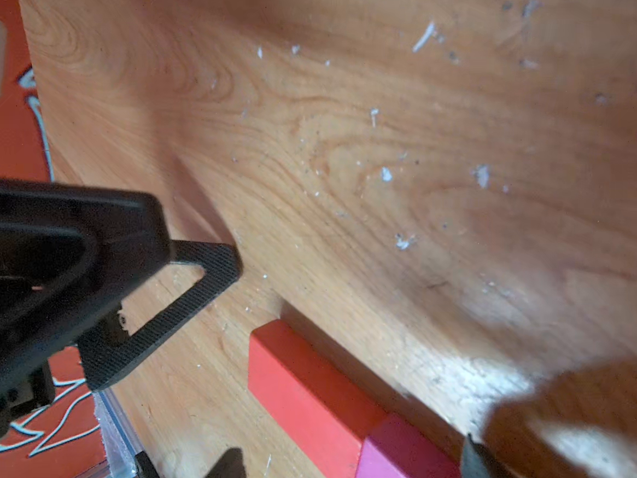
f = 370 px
The depth of the orange block is 125 mm.
